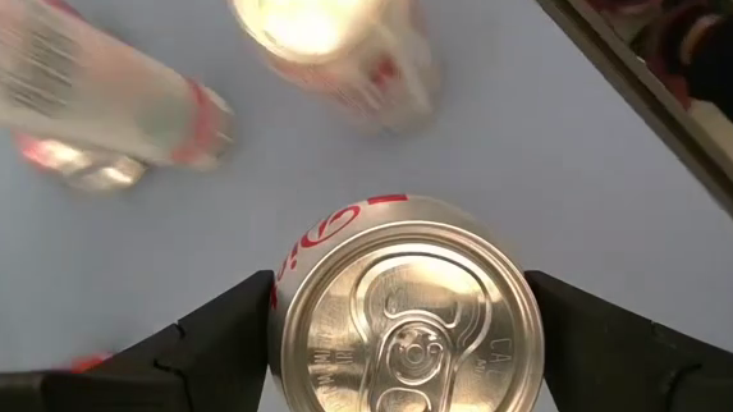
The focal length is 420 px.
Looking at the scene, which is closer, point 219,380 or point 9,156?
point 219,380

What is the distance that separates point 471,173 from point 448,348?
0.538 feet

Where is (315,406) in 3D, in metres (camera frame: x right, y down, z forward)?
(-0.011, 0.041, 0.084)

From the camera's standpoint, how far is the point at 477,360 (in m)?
0.086

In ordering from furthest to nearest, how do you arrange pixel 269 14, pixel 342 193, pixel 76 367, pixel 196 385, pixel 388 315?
1. pixel 76 367
2. pixel 342 193
3. pixel 269 14
4. pixel 388 315
5. pixel 196 385

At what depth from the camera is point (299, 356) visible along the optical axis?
0.084m

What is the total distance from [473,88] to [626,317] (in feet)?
0.611

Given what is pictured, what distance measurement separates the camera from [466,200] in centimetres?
23.6

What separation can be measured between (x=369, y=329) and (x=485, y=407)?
0.097 ft

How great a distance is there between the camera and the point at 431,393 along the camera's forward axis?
3.33 inches

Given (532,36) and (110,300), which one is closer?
(532,36)

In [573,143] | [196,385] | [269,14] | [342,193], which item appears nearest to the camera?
[196,385]

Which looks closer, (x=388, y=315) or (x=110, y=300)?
(x=388, y=315)

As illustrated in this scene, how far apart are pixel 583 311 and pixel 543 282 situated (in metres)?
0.019

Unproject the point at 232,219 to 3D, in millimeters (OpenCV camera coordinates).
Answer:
(-90, 9, 278)

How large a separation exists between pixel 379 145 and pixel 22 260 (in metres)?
0.303

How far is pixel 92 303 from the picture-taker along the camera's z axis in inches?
11.93

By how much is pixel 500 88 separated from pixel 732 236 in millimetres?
134

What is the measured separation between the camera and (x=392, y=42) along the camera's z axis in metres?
0.161

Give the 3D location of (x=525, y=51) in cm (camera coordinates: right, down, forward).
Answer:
(8.8, -8.6, 23.3)

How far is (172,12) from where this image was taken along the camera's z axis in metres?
0.304

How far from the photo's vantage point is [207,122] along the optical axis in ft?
0.833

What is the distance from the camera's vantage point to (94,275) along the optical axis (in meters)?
0.305
